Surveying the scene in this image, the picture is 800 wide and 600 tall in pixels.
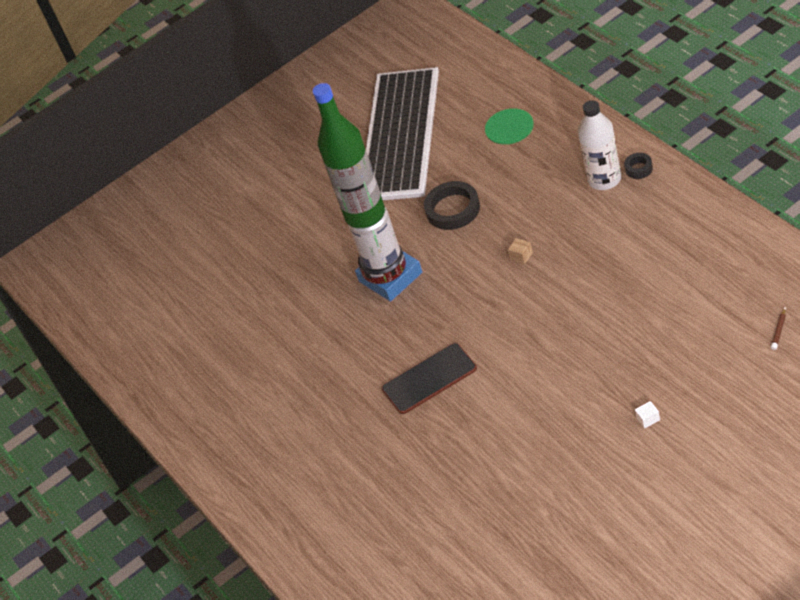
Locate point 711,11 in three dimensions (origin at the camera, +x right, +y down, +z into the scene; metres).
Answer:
(0.863, -0.799, 4.564)

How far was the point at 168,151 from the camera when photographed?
3446 millimetres

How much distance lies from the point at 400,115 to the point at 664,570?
119.0cm

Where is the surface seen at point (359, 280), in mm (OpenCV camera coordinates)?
(-76, -36, 3077)

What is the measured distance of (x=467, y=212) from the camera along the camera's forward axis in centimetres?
310.4

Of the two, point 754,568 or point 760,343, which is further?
point 760,343

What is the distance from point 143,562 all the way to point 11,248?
85.4cm

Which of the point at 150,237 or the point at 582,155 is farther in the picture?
the point at 150,237

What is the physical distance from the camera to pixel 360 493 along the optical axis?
109.06 inches

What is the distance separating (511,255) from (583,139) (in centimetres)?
24.9

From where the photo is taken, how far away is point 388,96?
337.7cm

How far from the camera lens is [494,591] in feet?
8.499

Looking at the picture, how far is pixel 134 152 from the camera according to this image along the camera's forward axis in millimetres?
3418

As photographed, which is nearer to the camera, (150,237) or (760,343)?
(760,343)

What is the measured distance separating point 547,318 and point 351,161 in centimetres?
45.4

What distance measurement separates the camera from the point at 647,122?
14.238ft

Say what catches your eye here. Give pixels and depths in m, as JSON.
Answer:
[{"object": "cube", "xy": [520, 251], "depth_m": 3.001}, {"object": "bottle", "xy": [347, 164], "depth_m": 2.801}]

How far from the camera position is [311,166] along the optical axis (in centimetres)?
331.8
